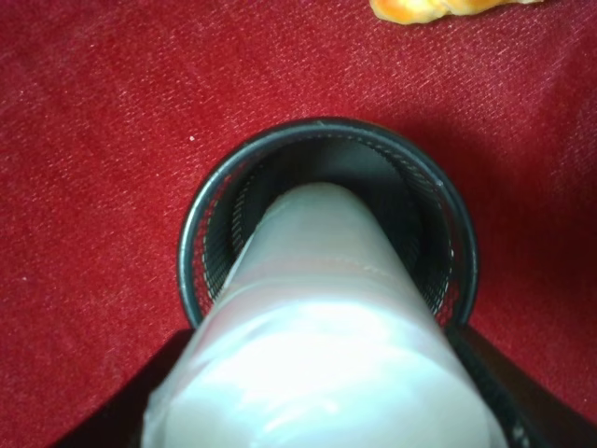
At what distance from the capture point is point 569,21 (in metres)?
0.242

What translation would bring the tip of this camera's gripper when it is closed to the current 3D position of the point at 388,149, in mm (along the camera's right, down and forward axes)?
(21, -52, 37)

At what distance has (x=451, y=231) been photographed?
17.2 cm

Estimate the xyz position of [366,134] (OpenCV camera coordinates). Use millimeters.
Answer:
(17, -26, 158)

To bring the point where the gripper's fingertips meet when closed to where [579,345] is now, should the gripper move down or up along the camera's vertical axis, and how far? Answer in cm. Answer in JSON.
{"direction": "down", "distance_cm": 2.5}

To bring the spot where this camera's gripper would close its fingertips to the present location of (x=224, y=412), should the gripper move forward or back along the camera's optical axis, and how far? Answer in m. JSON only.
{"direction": "back", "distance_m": 0.051}

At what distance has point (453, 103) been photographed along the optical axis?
24.9 cm

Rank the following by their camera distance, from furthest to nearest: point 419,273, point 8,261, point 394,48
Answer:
point 8,261, point 394,48, point 419,273

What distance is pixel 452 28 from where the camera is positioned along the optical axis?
0.801ft

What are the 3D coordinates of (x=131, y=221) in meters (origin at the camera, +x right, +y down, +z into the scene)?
(-0.080, -0.003, 0.264)

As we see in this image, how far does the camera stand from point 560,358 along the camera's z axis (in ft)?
0.879

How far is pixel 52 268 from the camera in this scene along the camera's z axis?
269mm

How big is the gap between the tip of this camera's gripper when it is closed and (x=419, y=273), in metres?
0.106

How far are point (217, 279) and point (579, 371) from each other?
18.4 cm

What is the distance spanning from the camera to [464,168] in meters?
0.254

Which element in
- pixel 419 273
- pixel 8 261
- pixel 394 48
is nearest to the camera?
pixel 419 273

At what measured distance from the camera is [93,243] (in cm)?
26.6

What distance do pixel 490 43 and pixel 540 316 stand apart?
4.94 inches

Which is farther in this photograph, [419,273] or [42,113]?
[42,113]

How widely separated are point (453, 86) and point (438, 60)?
0.013 meters

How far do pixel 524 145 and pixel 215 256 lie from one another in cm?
14.8

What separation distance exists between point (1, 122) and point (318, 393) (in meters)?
0.241

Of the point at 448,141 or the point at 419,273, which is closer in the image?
the point at 419,273

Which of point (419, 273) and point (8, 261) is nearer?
point (419, 273)

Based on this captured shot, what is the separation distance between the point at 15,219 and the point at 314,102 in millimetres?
149

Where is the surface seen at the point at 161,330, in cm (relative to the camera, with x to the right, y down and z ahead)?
(-6.8, 5.0, 27.3)

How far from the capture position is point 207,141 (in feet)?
0.840
